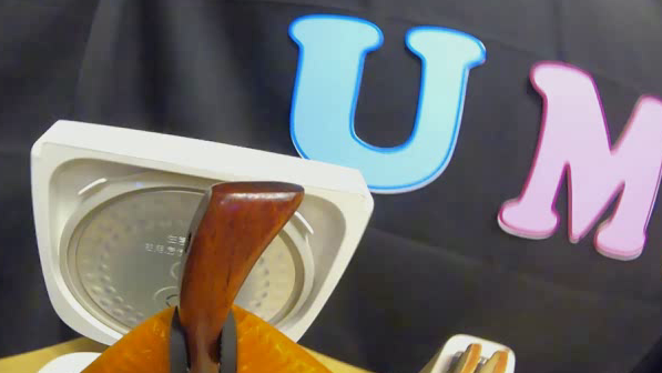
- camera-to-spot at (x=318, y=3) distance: 22.8 in
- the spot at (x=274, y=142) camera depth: 24.9 in
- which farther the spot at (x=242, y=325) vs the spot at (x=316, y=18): The spot at (x=316, y=18)
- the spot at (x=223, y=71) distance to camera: 23.7 in
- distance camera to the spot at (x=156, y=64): 23.3 in
